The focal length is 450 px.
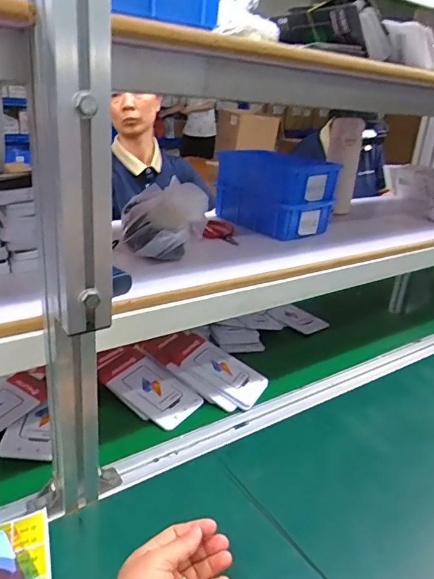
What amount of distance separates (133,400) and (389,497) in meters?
0.359

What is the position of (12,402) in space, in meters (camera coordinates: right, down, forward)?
(-0.285, 0.157, 0.614)

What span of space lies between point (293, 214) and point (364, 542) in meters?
0.464

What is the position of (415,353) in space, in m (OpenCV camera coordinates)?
(0.385, 0.123, 0.900)

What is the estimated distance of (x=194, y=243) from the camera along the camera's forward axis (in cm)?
64.0

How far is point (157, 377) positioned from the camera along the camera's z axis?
713mm

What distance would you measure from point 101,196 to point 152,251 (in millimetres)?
245

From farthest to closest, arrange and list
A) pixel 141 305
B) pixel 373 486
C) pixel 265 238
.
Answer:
pixel 265 238
pixel 373 486
pixel 141 305

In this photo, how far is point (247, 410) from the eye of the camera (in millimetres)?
694

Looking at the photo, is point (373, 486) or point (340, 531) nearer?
point (340, 531)

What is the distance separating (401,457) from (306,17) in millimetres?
629

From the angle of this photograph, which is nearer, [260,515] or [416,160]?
[260,515]

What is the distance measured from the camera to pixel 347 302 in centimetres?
103.7

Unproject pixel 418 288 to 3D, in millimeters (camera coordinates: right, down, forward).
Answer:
(695, -4, 1593)

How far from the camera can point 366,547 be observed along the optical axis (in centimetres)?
50.8

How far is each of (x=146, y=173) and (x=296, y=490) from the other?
0.986 m

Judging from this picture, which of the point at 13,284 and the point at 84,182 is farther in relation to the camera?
the point at 13,284

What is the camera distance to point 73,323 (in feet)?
1.208

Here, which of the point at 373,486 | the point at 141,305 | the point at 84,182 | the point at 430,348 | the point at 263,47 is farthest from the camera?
the point at 430,348

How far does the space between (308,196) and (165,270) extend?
0.285 metres

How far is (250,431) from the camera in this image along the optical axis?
65.5cm

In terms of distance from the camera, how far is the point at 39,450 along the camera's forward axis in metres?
0.558

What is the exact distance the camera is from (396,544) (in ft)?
1.686
